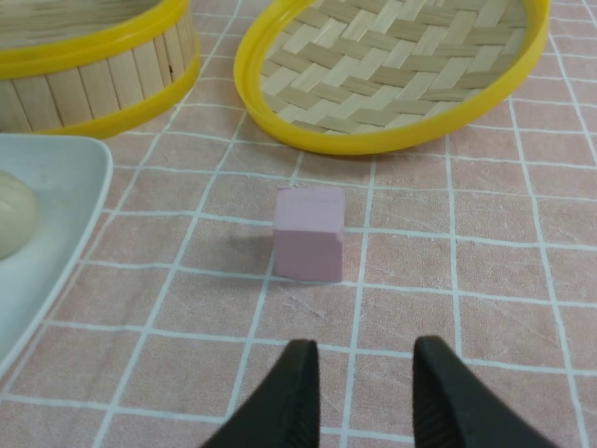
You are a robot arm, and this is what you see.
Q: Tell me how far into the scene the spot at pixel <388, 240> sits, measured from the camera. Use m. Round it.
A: 0.31 metres
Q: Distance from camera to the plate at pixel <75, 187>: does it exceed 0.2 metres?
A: yes
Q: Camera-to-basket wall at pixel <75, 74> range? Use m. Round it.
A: 0.36 metres
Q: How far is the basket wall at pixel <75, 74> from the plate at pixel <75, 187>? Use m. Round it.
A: 0.07 metres
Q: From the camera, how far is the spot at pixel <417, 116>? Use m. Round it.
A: 0.36 metres
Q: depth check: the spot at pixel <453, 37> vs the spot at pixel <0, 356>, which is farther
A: the spot at pixel <453, 37>
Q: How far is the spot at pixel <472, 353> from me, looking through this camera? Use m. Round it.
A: 0.25 metres
